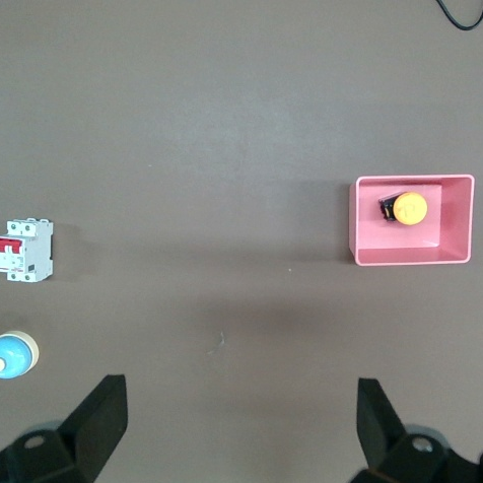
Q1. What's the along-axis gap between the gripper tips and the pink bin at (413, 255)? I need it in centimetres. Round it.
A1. About 36 cm.

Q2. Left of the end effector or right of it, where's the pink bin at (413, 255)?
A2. Right.

